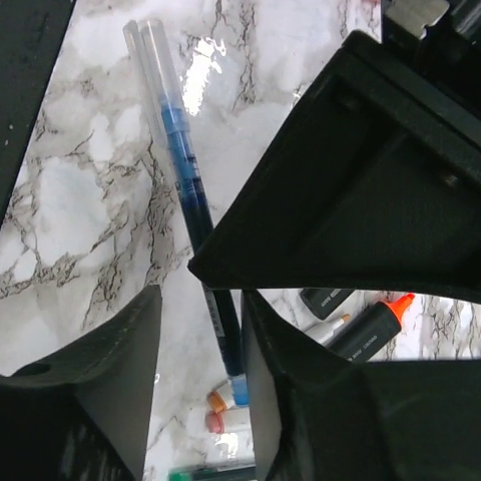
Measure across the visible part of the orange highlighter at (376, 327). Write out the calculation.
Physical size ≈ 2.6 cm
Endpoints: (362, 312), (388, 341)
Apparent size = √((388 − 362)² + (341 − 312)²) = 39 px
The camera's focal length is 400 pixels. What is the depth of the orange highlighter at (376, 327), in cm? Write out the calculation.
Depth = focal length × physical size ÷ apparent size = 400 × 2.6 ÷ 39 = 26.7 cm
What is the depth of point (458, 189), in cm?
9.3
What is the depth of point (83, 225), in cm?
22.0
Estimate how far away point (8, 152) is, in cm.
20.7
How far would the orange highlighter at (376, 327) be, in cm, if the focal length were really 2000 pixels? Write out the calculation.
Depth = focal length × physical size ÷ apparent size = 2000 × 2.6 ÷ 39 = 133.3 cm
